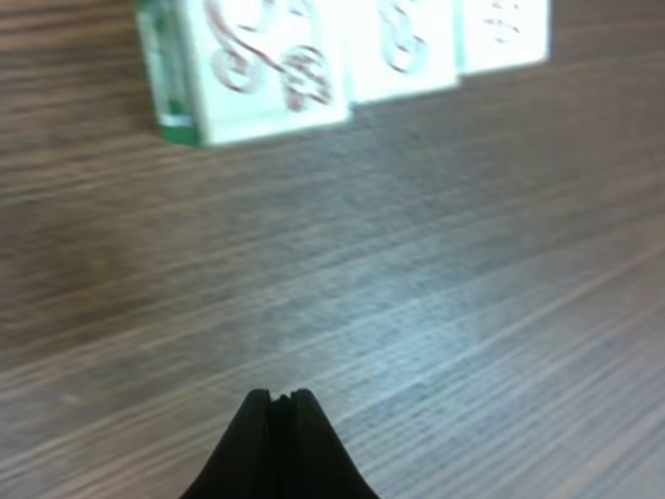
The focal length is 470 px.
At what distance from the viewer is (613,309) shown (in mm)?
230

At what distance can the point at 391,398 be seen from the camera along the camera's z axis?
160mm

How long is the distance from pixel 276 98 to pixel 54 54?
0.047 meters

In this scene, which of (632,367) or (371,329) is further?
(632,367)

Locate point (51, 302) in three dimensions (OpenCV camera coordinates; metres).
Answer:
(-0.061, 0.011, 0.096)

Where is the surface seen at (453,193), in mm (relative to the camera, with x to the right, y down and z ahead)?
(38, -18, 155)

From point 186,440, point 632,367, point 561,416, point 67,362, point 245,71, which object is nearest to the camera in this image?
point 245,71

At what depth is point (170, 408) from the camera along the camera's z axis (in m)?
0.116

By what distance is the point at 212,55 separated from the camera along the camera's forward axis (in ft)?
0.243

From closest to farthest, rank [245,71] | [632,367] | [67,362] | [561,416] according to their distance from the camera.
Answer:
[245,71], [67,362], [561,416], [632,367]

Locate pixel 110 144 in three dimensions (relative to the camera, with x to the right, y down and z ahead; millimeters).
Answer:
(-48, -22, 96)

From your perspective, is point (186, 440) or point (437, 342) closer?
point (186, 440)

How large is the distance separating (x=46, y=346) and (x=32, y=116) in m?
0.049

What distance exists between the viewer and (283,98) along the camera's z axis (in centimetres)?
8.2

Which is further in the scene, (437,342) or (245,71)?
(437,342)

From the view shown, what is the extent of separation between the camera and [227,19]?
0.074 m

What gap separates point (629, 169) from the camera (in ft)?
0.690

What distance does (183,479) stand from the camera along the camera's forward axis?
0.123 m

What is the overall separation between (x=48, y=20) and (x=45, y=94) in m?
0.014

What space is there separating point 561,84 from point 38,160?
16.9 centimetres

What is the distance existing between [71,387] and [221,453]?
0.057 m

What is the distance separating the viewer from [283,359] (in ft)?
0.434
